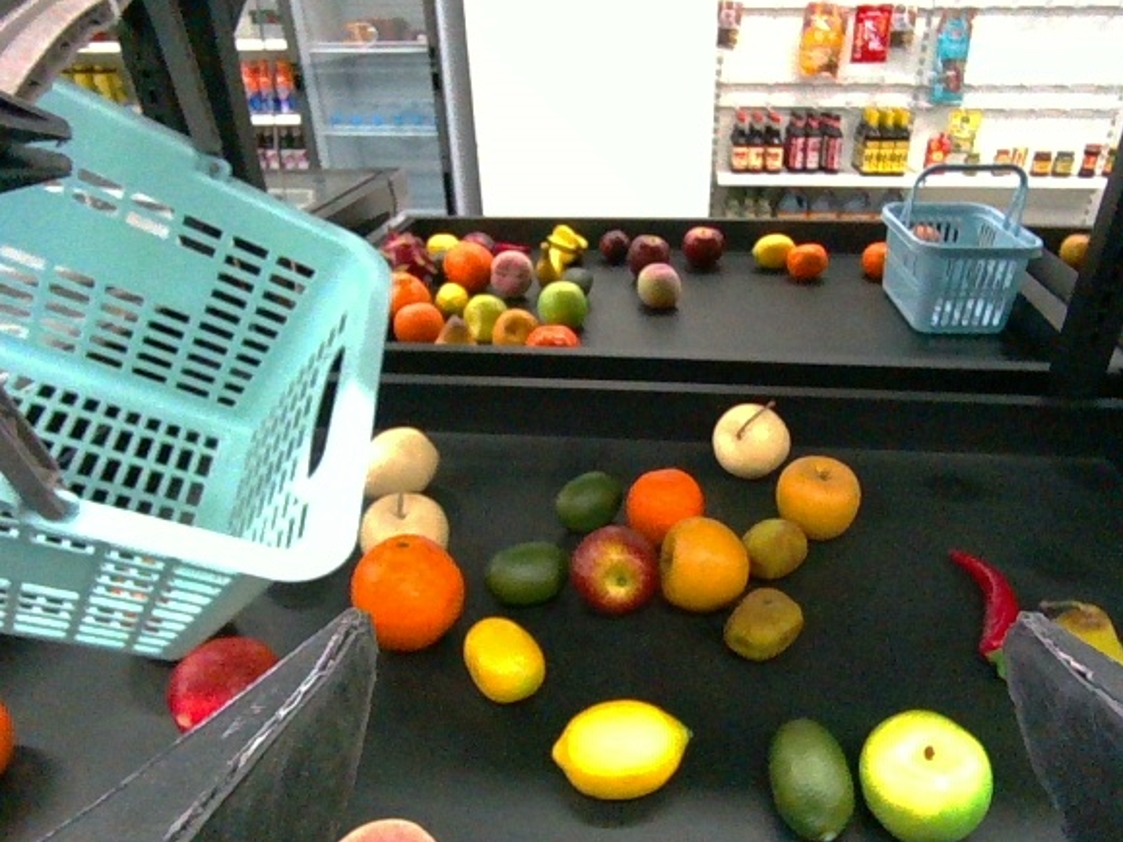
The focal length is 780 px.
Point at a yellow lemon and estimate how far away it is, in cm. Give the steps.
Pixel: (621, 751)
Edges: (573, 719), (668, 782)
Span in pixels = √((668 − 573)² + (782 − 719)²) = 114 px
True span ≈ 8.0 cm
Distance from the camera = focal length × true span ÷ span in pixels = 780 × 8.0 ÷ 114 = 54.7 cm
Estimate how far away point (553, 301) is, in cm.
143.8
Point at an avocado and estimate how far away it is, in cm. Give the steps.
Pixel: (809, 778)
Edges: (770, 787), (852, 775)
Span in pixels = √((852 − 770)² + (787 − 775)²) = 83 px
True span ≈ 5.7 cm
Distance from the camera = focal length × true span ÷ span in pixels = 780 × 5.7 ÷ 83 = 53.6 cm
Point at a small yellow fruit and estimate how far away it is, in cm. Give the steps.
Pixel: (507, 658)
Edges: (483, 618), (523, 699)
Span in pixels = √((523 − 483)² + (699 − 618)²) = 90 px
True span ≈ 7.7 cm
Distance from the camera = focal length × true span ÷ span in pixels = 780 × 7.7 ÷ 90 = 66.7 cm
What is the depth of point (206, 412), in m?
0.650
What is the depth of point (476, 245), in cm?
174.3
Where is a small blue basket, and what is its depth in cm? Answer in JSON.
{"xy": [961, 264], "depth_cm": 139.5}
